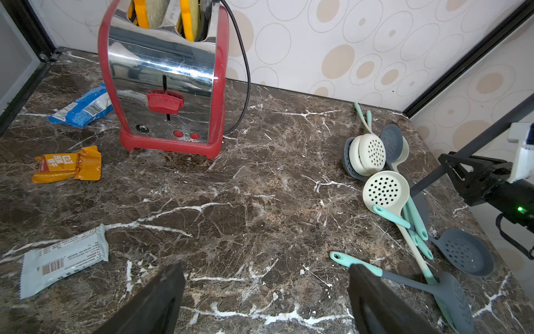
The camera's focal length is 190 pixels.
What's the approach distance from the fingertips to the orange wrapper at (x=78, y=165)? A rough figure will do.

214 mm ahead.

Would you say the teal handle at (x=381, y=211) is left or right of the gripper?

Right!

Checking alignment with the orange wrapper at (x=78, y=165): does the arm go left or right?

My answer: left.

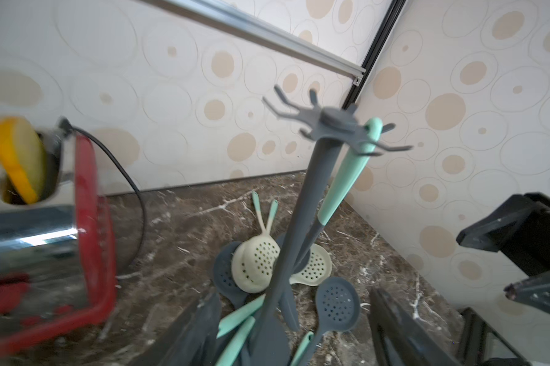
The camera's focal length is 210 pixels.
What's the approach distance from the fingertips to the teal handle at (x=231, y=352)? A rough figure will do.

116 mm ahead.

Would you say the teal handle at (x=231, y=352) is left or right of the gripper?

Left!

